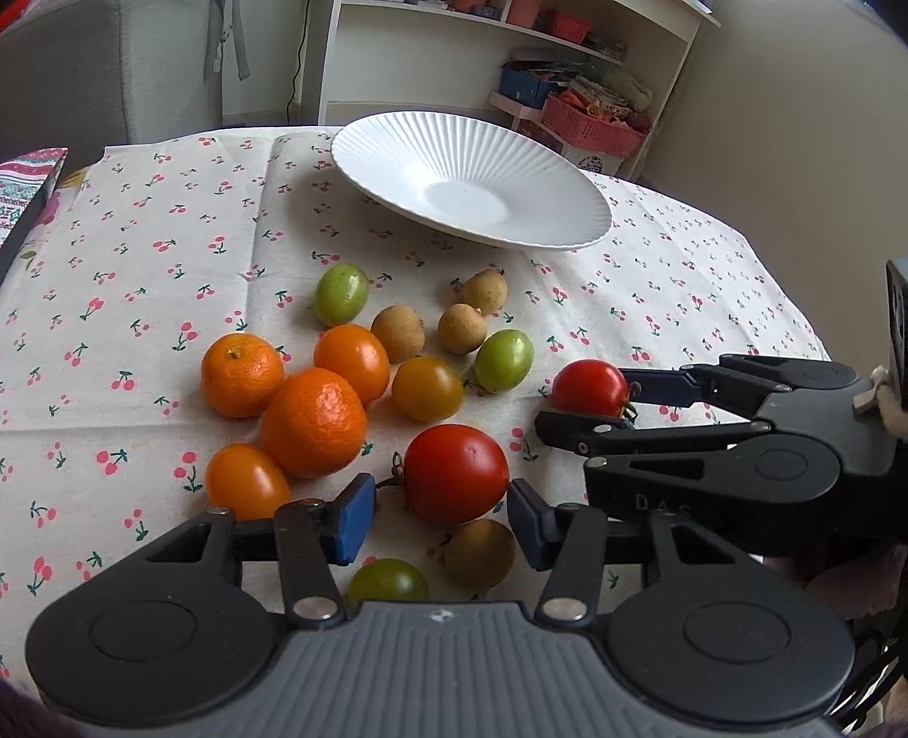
Query: How wide do my fingers need to spread to hold the red tomato at (455, 470), in meters? Just the number.
Result: 0.038
Query: Compare the depth of the brown fruit at (395, 326) and the pink basket at (584, 131); which is closer to the camera?
Result: brown fruit
Query: What's the z-distance of the red tomato at (455, 470) from the camera, in meters? Just the number.
Result: 0.141
